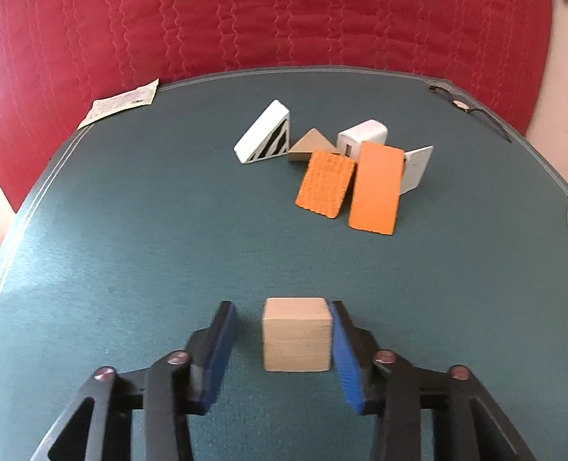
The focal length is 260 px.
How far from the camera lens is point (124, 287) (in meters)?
0.137

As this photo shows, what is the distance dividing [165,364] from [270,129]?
0.589 feet

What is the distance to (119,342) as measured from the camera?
114 millimetres

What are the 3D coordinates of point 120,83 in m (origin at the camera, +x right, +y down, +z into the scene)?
(-0.311, -0.285, 0.363)

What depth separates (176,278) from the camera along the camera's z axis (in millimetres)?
142

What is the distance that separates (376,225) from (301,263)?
0.055 meters

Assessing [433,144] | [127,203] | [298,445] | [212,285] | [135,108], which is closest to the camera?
[298,445]

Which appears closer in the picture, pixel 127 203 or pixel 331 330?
pixel 331 330

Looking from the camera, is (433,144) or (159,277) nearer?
(159,277)

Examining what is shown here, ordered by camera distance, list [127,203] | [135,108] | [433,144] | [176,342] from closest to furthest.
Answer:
1. [176,342]
2. [127,203]
3. [433,144]
4. [135,108]

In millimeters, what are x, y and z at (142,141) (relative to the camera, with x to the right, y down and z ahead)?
(-161, -103, 252)

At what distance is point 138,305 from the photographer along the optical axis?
12.9cm

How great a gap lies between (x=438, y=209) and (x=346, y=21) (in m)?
0.424

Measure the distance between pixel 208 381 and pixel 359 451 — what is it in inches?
3.06

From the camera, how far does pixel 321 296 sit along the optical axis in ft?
0.432

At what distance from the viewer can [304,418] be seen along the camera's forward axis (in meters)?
0.093

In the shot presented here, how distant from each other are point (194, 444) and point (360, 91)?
41.9 cm

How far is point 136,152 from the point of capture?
0.774ft

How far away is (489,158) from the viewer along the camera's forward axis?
0.232 m

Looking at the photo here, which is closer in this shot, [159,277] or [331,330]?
[331,330]

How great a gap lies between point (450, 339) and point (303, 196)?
0.422 ft

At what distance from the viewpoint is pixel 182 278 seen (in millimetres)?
142

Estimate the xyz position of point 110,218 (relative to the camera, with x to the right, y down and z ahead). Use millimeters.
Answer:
(-139, -11, 175)
